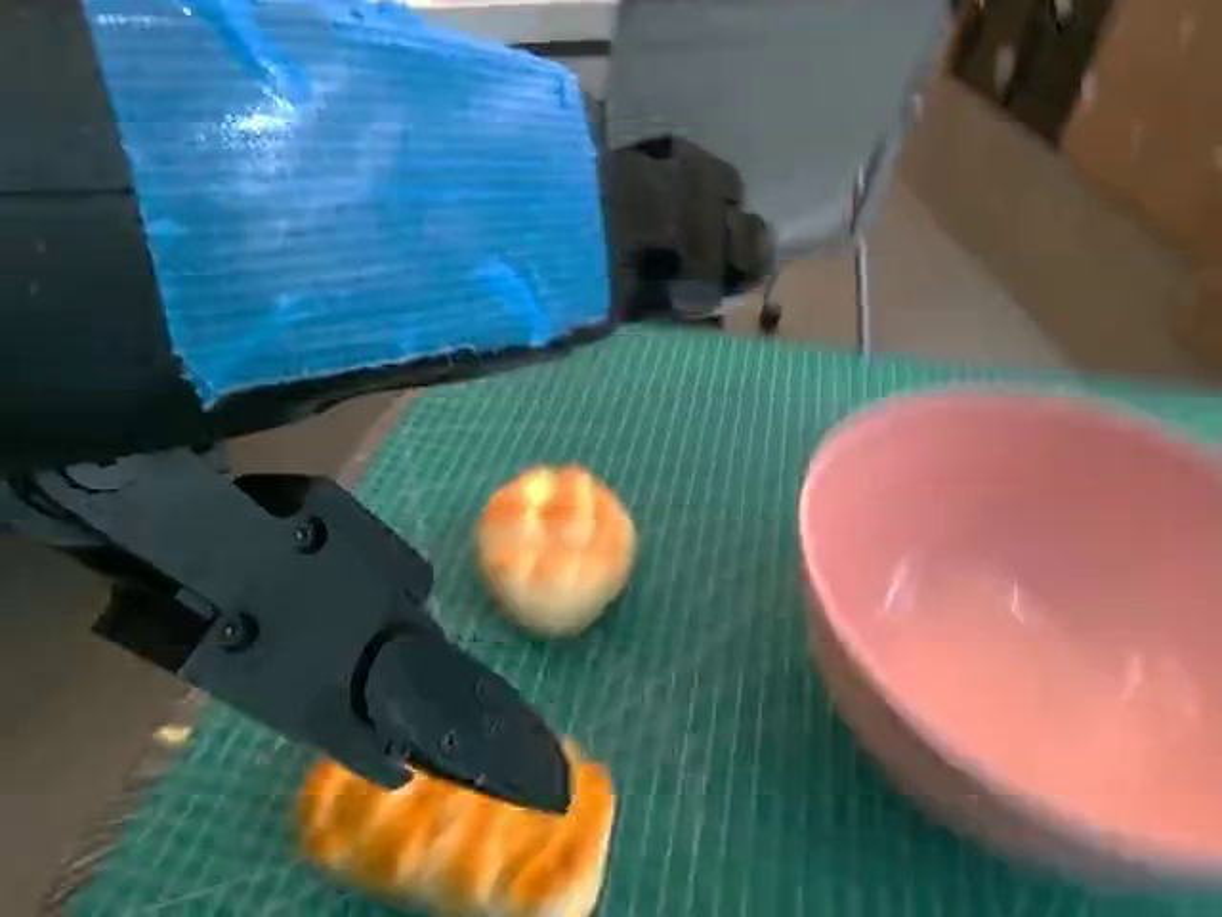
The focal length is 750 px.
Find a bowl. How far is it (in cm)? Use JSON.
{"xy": [1012, 612], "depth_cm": 33.6}
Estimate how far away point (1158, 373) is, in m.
1.52
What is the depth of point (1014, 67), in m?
2.37
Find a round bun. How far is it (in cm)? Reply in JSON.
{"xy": [554, 549], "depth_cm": 33.0}
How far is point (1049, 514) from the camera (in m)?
0.33
